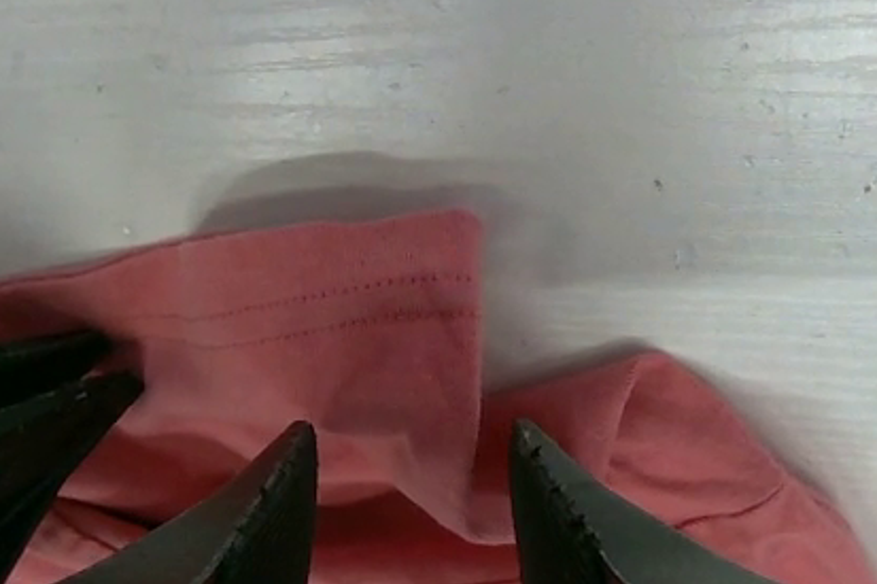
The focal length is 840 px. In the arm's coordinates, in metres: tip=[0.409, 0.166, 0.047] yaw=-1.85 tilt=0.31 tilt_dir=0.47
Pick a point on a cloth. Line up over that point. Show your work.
Cloth: at (342, 330)
Going straight down, the gripper lands at: (432, 361)
Gap right in the image ~ -0.019 m
Gap up in the image ~ 0.003 m
Image right, in the arm's axes = (cos(yaw), sin(yaw)) = (cos(-1.85), sin(-1.85)) = (-0.276, -0.961)
Image up, in the arm's axes = (-sin(yaw), cos(yaw)) = (0.961, -0.276)
Move = gap right * image right + gap up * image up = -0.019 * (-0.276, -0.961) + 0.003 * (0.961, -0.276) = (0.008, 0.017) m
Target = tip + move = (0.409, 0.166) + (0.008, 0.017) = (0.417, 0.183) m
Length of the move = sqrt(0.008**2 + 0.017**2) = 0.019 m
Already lined up (within 0.02 m)? 0.019 < 0.02, so yes
